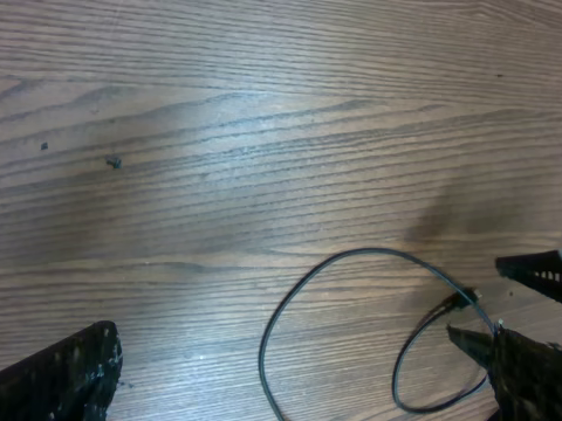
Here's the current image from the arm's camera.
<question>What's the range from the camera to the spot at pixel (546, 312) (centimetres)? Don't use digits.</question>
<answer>Thirty-nine centimetres</answer>
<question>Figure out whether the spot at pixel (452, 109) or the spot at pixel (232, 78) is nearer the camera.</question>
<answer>The spot at pixel (232, 78)</answer>
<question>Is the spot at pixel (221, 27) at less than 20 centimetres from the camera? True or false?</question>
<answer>False</answer>
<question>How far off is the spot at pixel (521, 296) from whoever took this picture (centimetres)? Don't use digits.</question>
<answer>Thirty-eight centimetres</answer>
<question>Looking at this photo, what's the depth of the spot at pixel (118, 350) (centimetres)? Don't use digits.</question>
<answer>Ten centimetres</answer>
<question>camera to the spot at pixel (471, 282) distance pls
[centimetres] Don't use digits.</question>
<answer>Thirty-six centimetres</answer>
